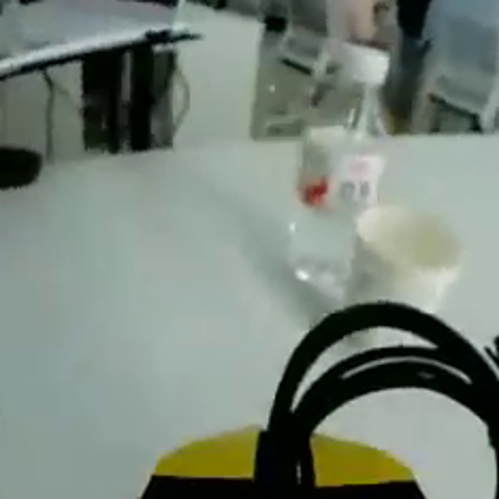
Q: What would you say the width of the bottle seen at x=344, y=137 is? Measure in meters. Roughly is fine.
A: about 0.05 m
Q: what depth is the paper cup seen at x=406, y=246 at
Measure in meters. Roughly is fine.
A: about 0.28 m
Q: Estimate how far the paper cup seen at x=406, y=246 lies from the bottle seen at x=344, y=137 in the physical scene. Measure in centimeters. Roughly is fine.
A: about 8 cm
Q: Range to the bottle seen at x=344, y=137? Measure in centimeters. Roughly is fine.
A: about 29 cm
